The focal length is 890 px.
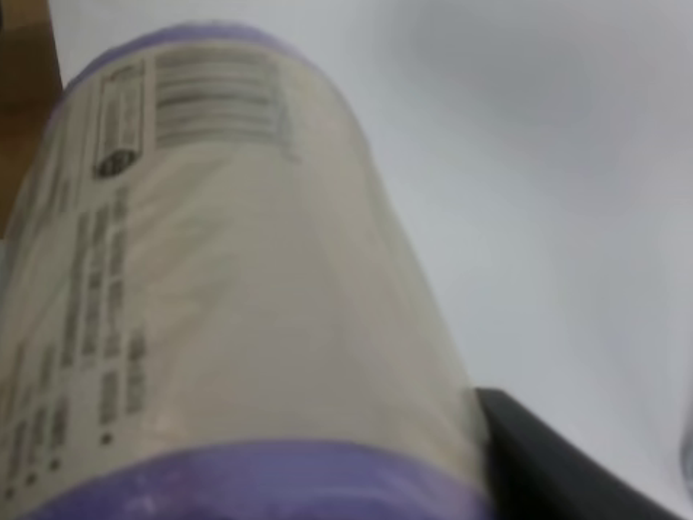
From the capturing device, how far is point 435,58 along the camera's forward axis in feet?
1.232

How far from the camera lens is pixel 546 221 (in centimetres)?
36.0

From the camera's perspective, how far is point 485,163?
1.202 feet

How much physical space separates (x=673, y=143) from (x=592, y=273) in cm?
6.2

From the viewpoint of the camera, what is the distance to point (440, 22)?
14.87 inches

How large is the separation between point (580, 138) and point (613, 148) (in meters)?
0.014

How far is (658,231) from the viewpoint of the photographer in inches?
13.99

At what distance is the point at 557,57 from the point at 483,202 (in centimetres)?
6.8

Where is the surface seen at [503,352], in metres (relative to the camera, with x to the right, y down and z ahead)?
(0.063, 0.037, 0.357)

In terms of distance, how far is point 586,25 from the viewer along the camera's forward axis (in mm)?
368

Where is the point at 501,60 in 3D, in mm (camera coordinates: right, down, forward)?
(65, -83, 371)

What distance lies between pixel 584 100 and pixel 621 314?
0.088 meters

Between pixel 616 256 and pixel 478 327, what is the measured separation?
0.203 feet

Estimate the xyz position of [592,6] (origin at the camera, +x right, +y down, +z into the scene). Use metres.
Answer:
(0.102, -0.105, 0.369)

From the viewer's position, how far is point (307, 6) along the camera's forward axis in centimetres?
38.1

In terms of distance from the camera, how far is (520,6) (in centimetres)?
37.3

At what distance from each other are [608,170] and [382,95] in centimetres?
9.8

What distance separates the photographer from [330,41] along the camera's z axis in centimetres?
38.0
